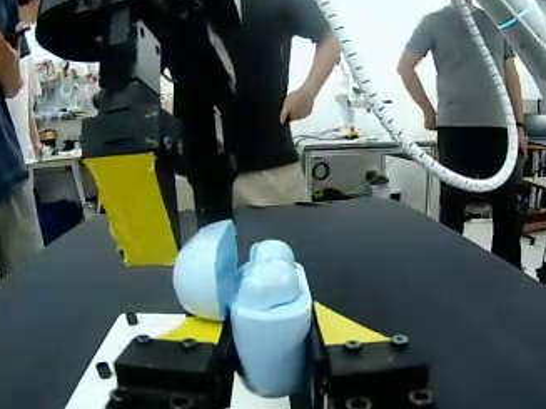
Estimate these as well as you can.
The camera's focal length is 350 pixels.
From the camera, the spot at (538, 122) is more distant than the spot at (137, 209) by 213.9 centimetres.
From where the picture was taken, the spot at (211, 299) is about 9.2 centimetres away.
The camera's distance to the spot at (167, 199) comes out to 10.6 centimetres.
The image puts the spot at (278, 302) at a depth of 9.3 centimetres.
